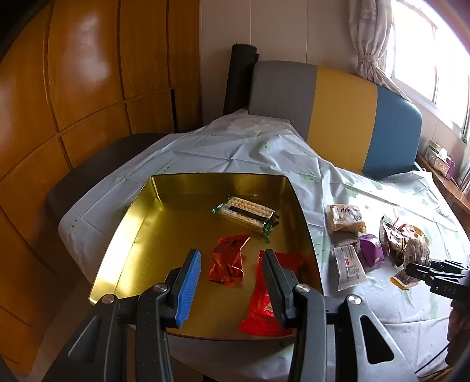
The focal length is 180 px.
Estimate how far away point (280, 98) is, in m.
0.870
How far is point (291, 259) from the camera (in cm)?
23.8
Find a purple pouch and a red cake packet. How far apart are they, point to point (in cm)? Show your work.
Purple pouch: pixel (371, 248), depth ≈ 22.7 cm
Red cake packet: pixel (227, 268), depth ≈ 22.3 cm
Difference in the image plane ≈ 23.7 cm
Depth difference = 22.7 − 22.3 = 0.4 cm
Distance = √(difference in the image plane² + depth difference²) = √(23.7² + 0.4²) = 23.7 cm
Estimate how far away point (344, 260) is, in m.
0.234
